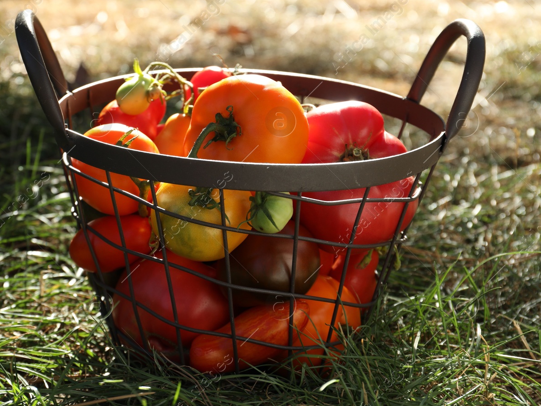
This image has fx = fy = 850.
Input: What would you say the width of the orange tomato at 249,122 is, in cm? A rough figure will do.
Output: 8cm
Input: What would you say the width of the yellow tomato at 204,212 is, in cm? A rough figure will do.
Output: 7cm
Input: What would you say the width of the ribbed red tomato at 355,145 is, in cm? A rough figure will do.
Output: 11cm
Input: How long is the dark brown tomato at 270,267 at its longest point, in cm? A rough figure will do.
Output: 7cm
